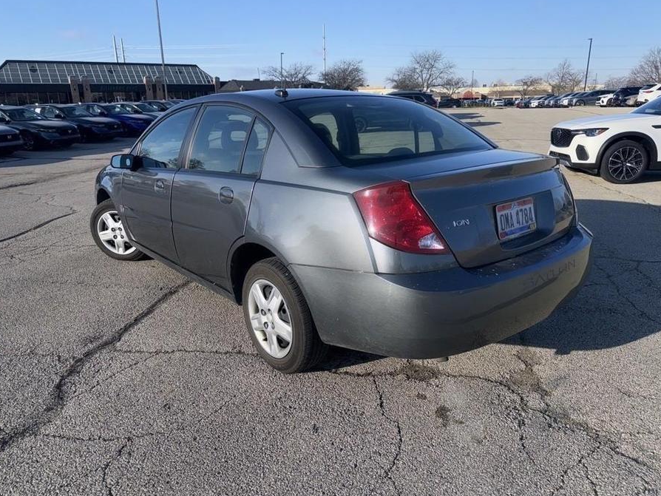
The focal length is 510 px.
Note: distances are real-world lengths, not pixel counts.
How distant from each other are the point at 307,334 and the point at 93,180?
9865 mm

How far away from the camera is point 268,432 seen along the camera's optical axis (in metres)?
2.58

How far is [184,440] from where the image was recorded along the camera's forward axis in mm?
2539

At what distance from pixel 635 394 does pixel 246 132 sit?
275 cm

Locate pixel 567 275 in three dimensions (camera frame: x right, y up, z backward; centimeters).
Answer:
(134, -15, -289)

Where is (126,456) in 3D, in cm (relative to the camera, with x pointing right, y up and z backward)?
(-97, -99, -244)

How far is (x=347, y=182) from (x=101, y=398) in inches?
73.0

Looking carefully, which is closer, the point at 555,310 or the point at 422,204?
the point at 422,204

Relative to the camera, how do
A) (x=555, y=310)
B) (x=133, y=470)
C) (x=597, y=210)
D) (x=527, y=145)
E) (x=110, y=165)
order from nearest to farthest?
(x=133, y=470), (x=555, y=310), (x=110, y=165), (x=597, y=210), (x=527, y=145)

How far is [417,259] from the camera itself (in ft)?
7.83

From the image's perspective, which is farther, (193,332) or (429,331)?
(193,332)

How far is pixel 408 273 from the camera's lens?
238cm

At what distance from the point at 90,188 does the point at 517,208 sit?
945cm

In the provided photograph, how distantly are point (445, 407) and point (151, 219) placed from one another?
8.84ft

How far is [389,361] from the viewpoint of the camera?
3224 millimetres

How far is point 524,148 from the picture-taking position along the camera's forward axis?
1408 centimetres

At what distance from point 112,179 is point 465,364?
3.53m

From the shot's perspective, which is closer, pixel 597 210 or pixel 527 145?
pixel 597 210

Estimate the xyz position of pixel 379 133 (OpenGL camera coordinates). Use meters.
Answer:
(0.32, 0.75, -3.32)

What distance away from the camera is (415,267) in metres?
2.38

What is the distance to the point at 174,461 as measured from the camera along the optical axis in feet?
7.85

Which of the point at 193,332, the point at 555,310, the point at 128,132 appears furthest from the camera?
the point at 128,132

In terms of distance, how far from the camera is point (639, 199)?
7.49m
